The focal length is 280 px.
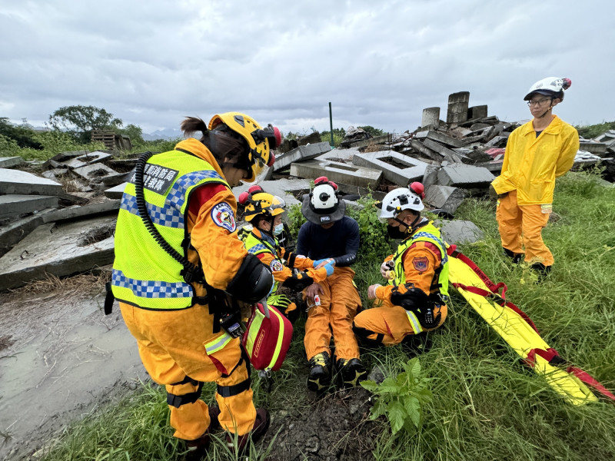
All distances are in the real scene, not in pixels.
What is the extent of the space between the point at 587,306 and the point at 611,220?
3523mm

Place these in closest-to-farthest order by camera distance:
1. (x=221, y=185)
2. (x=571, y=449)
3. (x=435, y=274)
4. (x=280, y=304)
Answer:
(x=221, y=185) < (x=571, y=449) < (x=435, y=274) < (x=280, y=304)

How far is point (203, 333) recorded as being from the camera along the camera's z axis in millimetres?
1533

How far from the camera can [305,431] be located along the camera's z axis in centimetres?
198

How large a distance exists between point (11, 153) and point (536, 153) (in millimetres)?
17106

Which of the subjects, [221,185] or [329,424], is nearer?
[221,185]

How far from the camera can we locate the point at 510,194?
3.67 meters

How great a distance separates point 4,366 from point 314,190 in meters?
3.49

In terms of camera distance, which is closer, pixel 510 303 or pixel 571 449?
pixel 571 449

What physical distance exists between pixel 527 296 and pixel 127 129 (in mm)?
35935

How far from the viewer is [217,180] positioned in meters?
1.37

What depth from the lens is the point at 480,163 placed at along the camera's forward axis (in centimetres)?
775

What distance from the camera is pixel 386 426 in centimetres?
187

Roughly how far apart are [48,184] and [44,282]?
8.70 feet

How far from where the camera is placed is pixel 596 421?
69.2 inches

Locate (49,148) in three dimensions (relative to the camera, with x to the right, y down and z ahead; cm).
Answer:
(-1212, -385, 1318)

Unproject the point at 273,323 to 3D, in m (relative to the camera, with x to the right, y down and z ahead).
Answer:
(-0.22, 0.59, 1.78)

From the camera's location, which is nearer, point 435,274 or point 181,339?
point 181,339

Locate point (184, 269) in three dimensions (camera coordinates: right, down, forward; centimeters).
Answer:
(-63, 20, 143)

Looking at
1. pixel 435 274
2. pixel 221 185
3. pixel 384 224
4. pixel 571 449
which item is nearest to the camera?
pixel 221 185

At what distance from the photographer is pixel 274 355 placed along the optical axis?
5.86ft

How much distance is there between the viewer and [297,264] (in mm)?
2969

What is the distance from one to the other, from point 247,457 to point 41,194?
642 centimetres
